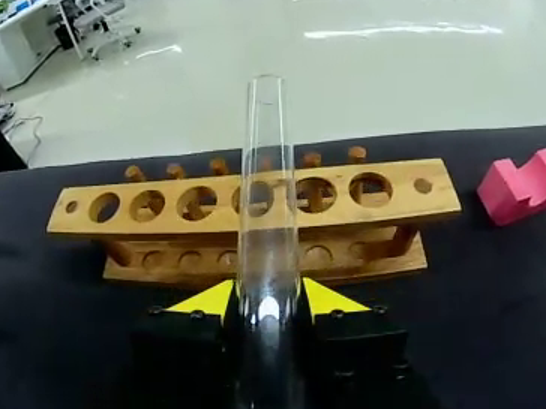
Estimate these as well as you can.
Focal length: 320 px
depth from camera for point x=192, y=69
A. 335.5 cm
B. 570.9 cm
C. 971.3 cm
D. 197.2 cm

D. 197.2 cm

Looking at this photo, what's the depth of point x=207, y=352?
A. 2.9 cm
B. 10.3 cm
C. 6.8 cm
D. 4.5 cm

C. 6.8 cm

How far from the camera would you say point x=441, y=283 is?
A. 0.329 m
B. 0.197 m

B. 0.197 m

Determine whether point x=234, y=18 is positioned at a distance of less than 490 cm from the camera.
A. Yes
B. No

A. Yes

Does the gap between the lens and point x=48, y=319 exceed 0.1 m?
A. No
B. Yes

B. Yes

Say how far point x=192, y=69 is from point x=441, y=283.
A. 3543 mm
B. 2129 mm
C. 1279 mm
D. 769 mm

B. 2129 mm

